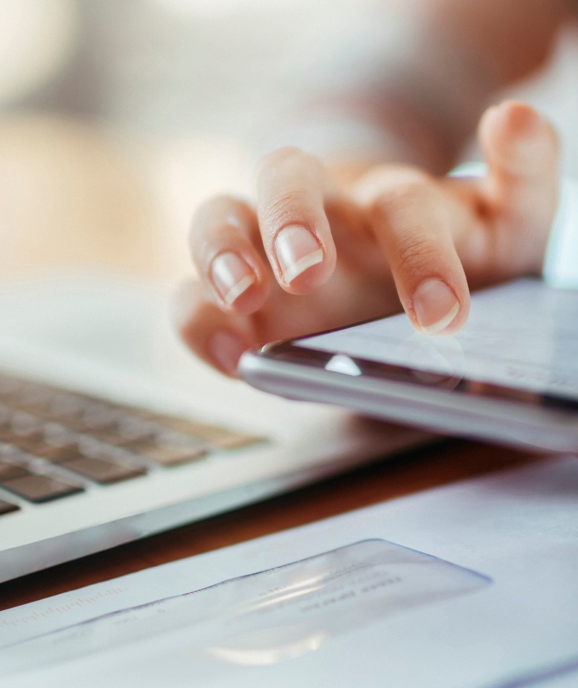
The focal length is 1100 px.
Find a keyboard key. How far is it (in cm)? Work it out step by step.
Pixel: (102, 469)
Endpoints: (59, 465), (144, 474)
Apparent size = √((144 − 59)² + (474 − 465)²) = 85 px
Actual size ≈ 1.7 cm
Depth = focal length × actual size ÷ apparent size = 1100 × 1.7 ÷ 85 = 22.0 cm
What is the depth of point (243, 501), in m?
0.217
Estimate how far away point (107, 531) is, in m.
0.200
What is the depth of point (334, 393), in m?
0.200
